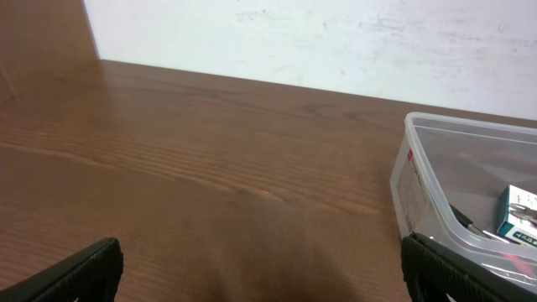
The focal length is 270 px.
The gripper's remaining advance to be level with the container seen at (465, 158) is 23.4 centimeters.
For alignment with the container seen at (465, 158), the direction of travel is right.
